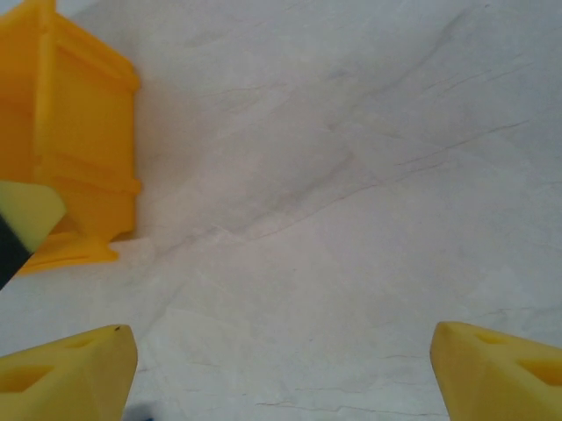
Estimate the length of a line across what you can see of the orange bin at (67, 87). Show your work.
Actual span ≈ 16.1 cm
Opposite edges: (67, 20), (72, 264)
Span in pixels = √((72 − 67)² + (264 − 20)²) = 244 px
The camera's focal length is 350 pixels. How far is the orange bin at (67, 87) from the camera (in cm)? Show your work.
Distance from the camera = focal length × actual span ÷ span in pixels = 350 × 16.1 ÷ 244 = 23.1 cm
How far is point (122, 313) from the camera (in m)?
0.256
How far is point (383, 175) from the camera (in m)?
0.190
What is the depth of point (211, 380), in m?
0.216
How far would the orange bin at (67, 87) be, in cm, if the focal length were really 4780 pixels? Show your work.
Distance from the camera = focal length × actual span ÷ span in pixels = 4780 × 16.1 ÷ 244 = 315.4 cm
